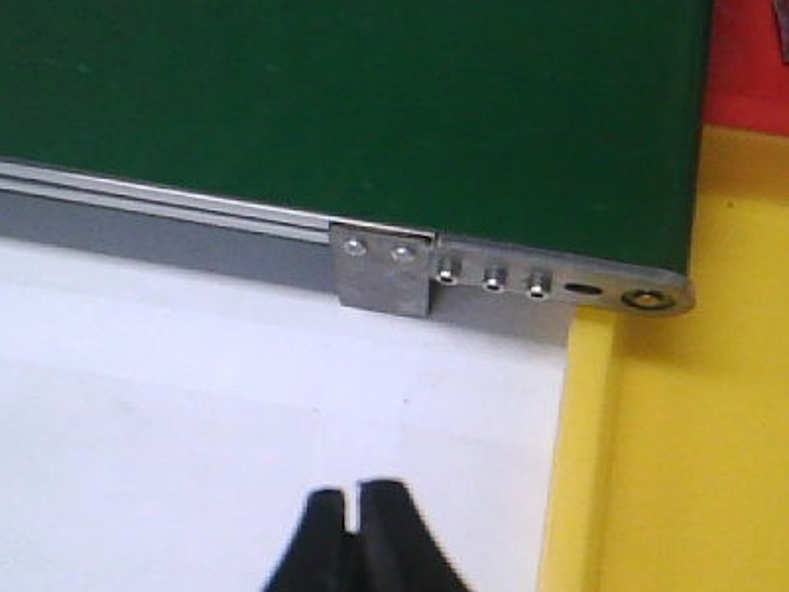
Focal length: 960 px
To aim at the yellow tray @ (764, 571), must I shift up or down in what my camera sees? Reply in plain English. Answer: The gripper should go down.
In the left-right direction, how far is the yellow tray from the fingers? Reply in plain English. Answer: Best guess: 13.2cm to the right.
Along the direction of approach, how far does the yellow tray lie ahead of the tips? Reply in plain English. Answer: 16.5cm more.
